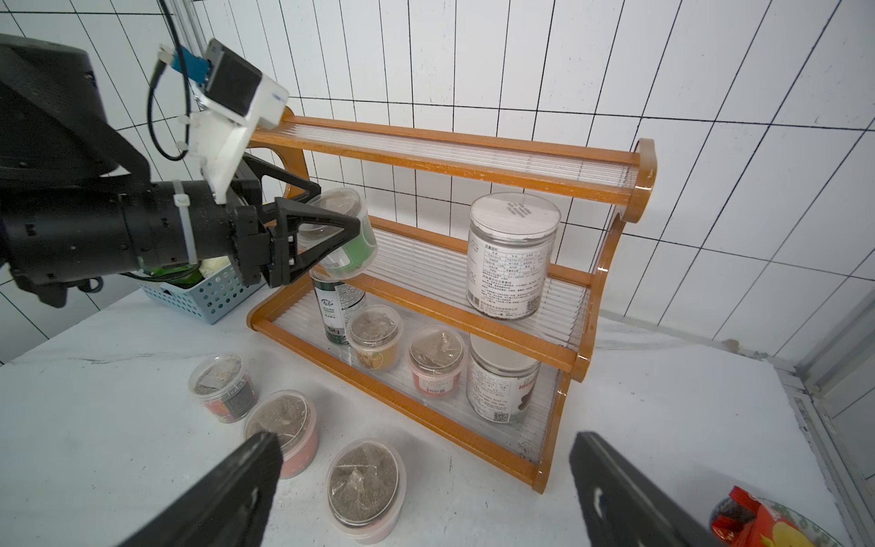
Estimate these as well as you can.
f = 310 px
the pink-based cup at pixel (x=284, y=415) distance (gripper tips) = 12.7 inches.
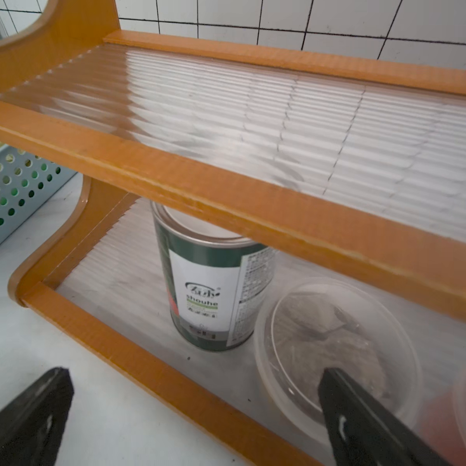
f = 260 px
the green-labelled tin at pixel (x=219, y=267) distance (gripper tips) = 1.7 inches.
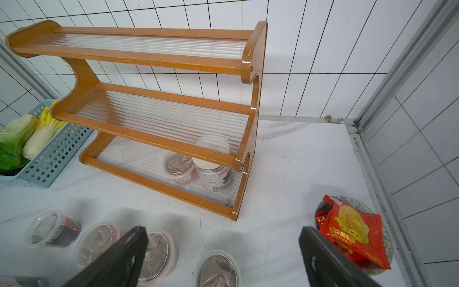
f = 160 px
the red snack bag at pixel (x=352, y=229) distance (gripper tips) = 11.7 inches.
